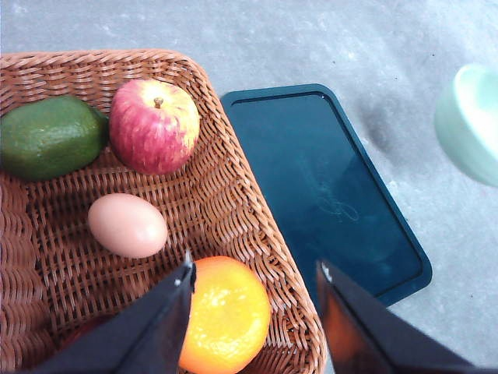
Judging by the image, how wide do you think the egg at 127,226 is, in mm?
54 mm
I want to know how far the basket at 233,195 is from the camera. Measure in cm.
29.7 cm
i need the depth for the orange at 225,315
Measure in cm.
22.7 cm
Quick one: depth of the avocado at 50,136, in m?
0.249 m
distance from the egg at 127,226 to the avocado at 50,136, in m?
0.082 m
